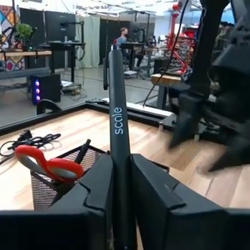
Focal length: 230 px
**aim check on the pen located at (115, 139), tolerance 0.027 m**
yes

